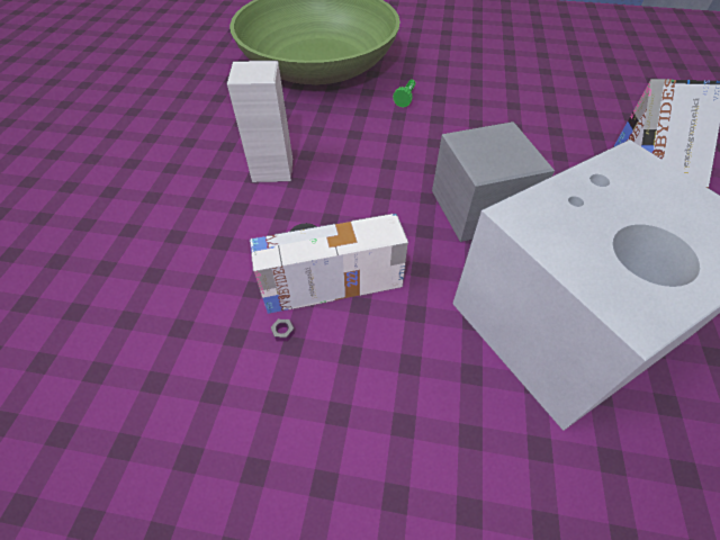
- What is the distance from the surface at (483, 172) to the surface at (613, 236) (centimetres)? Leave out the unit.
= 7.6
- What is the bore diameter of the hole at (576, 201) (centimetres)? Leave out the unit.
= 0.6
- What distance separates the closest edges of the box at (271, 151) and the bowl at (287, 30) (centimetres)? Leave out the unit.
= 6.2
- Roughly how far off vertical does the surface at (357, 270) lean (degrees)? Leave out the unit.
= 0
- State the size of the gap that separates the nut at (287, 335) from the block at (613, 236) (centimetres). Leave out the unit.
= 8.2
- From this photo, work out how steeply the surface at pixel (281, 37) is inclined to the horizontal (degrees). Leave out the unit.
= 35
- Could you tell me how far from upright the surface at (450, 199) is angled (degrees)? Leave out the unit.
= 0
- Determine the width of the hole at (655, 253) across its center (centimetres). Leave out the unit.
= 2.9
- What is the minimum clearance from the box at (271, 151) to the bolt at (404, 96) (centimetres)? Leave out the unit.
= 9.7
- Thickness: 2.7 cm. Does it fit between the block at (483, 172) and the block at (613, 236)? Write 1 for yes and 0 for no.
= 0
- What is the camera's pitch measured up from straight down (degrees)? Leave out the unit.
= 37
